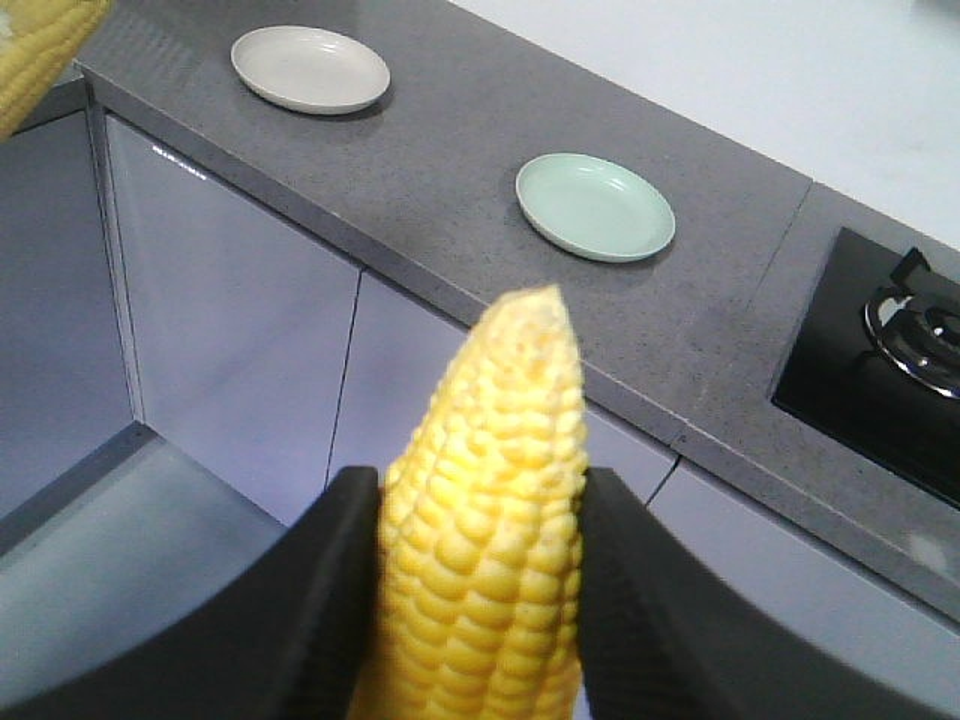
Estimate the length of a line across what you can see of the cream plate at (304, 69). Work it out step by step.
True span ≈ 19.4 cm
Edge pixels: (231, 59), (389, 81)
Apparent span = √((389 − 231)² + (81 − 59)²) = 160 px
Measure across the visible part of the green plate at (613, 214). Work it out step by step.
True span ≈ 19.5 cm
Edge pixels: (516, 182), (673, 234)
Apparent span = √((673 − 516)² + (234 − 182)²) = 165 px
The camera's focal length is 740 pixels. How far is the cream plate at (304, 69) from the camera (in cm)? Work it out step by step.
Distance from the camera = focal length × true span ÷ apparent span = 740 × 19.4 ÷ 160 = 89.7 cm
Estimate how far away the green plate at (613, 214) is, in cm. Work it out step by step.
Distance from the camera = focal length × true span ÷ apparent span = 740 × 19.5 ÷ 165 = 87.5 cm
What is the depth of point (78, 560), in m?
1.353
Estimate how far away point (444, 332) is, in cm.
81.3
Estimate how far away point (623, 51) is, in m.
1.149
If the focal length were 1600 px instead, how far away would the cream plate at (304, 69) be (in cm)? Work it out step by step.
Distance from the camera = focal length × true span ÷ apparent span = 1600 × 19.4 ÷ 160 = 194.0 cm
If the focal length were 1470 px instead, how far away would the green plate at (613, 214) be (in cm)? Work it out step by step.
Distance from the camera = focal length × true span ÷ apparent span = 1470 × 19.5 ÷ 165 = 173.7 cm
